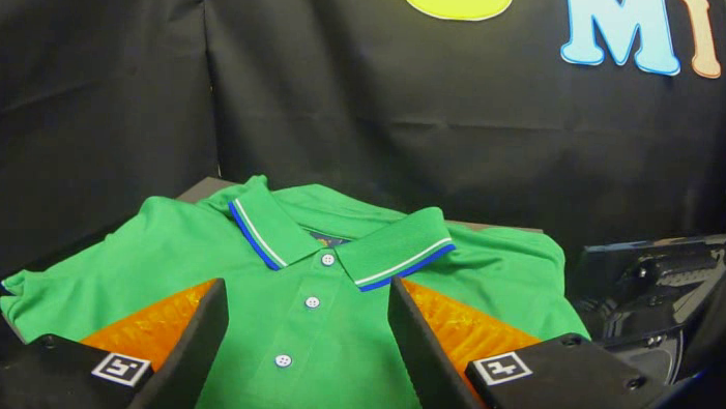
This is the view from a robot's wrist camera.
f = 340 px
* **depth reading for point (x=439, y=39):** 68.6 centimeters
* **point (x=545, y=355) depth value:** 7.8 centimeters
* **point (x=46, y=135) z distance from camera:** 42.7 centimeters
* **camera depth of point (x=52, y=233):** 49.4 centimeters
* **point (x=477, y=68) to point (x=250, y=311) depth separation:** 49.2 centimeters
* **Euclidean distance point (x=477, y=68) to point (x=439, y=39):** 11.8 centimeters
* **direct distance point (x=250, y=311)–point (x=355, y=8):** 76.0 centimeters
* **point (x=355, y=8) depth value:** 66.7 centimeters
